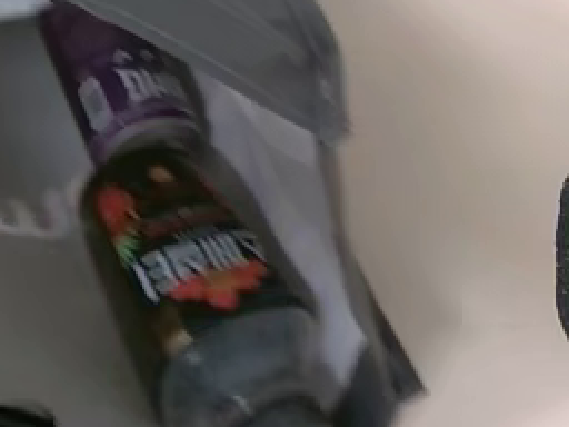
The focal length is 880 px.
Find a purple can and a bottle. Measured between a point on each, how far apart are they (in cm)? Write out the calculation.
Purple can: at (130, 96), depth ≈ 41.5 cm
Bottle: at (218, 334), depth ≈ 32.7 cm
Gap in the image plane ≈ 10.7 cm
Depth gap = 41.5 - 32.7 = 8.8 cm
Total distance = √(gap in the image plane² + depth gap²) = √(10.7² + 8.8²) = 13.9 cm
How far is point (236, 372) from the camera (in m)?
0.326
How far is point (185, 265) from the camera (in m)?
0.345
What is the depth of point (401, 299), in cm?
40.5
